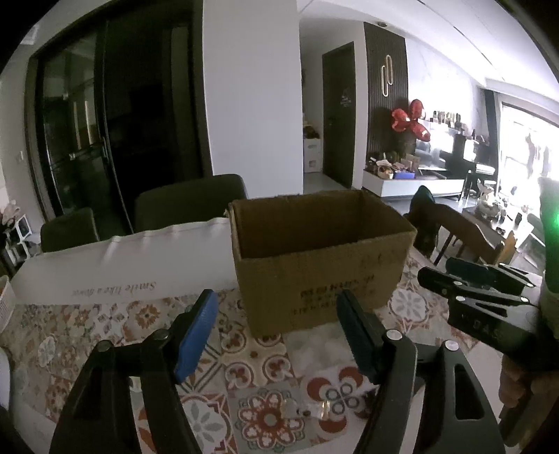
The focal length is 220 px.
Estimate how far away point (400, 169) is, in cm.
206.3
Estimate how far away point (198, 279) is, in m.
0.40
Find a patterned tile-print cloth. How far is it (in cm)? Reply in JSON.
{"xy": [231, 399], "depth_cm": 20.7}
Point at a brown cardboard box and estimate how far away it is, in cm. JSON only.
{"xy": [340, 248], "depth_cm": 21.8}
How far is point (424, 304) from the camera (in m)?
0.31
